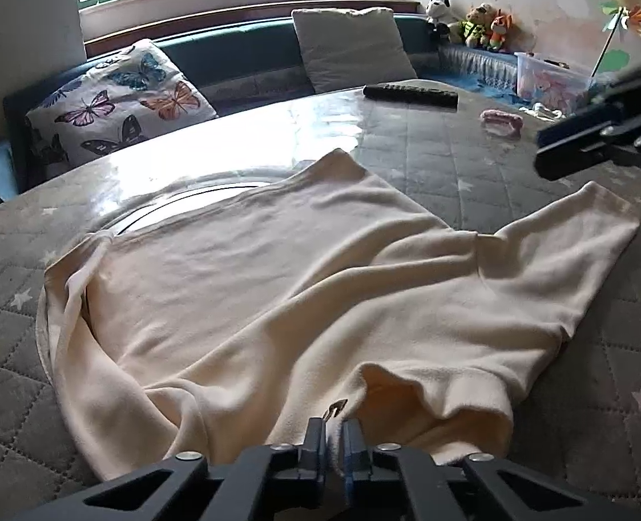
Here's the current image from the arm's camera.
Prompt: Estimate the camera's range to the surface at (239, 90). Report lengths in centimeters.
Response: 184.3 centimeters

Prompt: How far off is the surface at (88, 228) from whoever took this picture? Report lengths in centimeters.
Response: 39.2 centimeters

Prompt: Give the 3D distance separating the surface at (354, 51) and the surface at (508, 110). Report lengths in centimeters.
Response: 150.2 centimeters

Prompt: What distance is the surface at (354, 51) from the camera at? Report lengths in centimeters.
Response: 194.4 centimeters

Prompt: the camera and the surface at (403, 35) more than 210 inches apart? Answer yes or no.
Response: no

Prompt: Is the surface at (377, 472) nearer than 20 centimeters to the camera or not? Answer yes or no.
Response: yes

